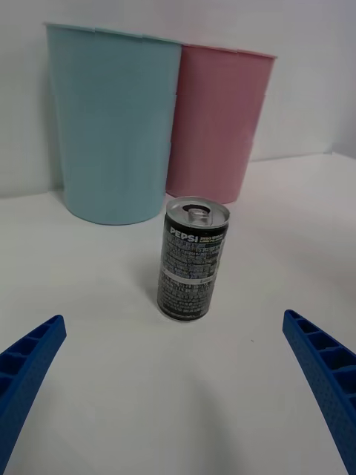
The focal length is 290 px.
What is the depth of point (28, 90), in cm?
39.2
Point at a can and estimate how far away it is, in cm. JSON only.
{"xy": [190, 260], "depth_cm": 23.3}
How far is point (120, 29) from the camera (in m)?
0.41
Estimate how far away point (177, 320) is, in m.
0.27
